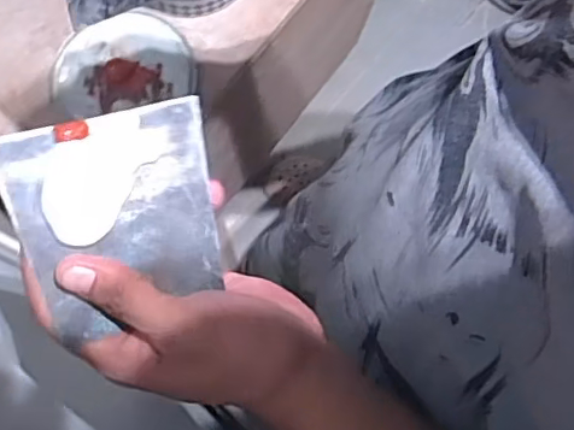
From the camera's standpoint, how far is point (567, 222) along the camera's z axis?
0.30 metres

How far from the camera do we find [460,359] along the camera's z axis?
0.35m

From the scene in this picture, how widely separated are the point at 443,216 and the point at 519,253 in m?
0.05

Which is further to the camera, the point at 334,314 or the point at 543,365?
the point at 334,314

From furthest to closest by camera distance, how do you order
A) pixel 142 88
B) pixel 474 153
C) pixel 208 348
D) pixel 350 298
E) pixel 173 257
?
1. pixel 142 88
2. pixel 350 298
3. pixel 474 153
4. pixel 173 257
5. pixel 208 348

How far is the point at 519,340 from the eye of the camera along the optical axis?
325 mm

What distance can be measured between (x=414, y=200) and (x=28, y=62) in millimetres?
530

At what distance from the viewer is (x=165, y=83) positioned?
0.74m

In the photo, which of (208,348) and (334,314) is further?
(334,314)

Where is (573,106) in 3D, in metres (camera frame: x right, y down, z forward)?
(0.127, -0.049, 0.305)

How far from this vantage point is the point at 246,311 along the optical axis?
31.0 centimetres

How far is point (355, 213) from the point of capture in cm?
42.7

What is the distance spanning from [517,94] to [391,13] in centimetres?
125.1

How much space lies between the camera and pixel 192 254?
329 millimetres

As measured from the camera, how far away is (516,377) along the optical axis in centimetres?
32.4

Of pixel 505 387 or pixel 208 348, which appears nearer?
pixel 208 348

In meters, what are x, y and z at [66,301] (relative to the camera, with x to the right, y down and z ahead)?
(-0.100, 0.039, 0.308)

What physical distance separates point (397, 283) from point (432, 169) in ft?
0.22

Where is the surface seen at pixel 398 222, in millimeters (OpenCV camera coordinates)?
(63, 4, 392)

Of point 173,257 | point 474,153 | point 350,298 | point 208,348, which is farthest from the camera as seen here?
point 350,298

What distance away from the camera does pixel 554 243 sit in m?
0.31

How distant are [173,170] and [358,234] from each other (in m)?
0.14

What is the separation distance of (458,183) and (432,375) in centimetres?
10.2
